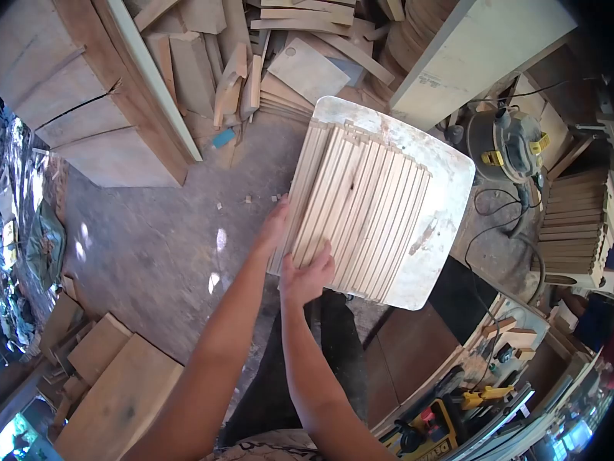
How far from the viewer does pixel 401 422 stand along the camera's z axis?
0.617m

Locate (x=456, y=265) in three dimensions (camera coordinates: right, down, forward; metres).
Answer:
(0.574, 0.125, 0.761)

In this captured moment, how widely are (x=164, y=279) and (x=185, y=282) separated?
155 millimetres

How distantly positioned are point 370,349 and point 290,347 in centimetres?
84.7

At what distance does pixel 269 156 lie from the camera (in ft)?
3.284

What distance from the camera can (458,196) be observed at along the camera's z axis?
58.9cm

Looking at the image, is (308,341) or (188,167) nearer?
(308,341)

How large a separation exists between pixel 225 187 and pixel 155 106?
497mm

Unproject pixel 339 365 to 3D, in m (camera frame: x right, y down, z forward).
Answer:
(0.104, 0.401, 0.619)

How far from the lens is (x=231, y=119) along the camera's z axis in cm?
80.1

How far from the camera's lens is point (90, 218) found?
112.4 cm

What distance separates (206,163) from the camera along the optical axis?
1.001 m

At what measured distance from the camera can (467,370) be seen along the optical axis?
60.3 centimetres

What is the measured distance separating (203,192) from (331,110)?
2.472 feet

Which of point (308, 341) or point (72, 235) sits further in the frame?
point (72, 235)

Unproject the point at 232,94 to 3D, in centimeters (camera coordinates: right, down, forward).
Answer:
(-26.1, -50.3, 73.3)

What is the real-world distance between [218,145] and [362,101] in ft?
2.210

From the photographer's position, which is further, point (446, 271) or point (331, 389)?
point (446, 271)

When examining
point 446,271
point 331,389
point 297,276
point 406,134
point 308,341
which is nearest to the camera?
point 331,389

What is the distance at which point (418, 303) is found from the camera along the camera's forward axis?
67.2 centimetres

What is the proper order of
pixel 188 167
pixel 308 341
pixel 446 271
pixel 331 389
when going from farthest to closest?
pixel 188 167 → pixel 446 271 → pixel 308 341 → pixel 331 389

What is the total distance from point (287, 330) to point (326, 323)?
470 millimetres

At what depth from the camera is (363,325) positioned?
117.0cm
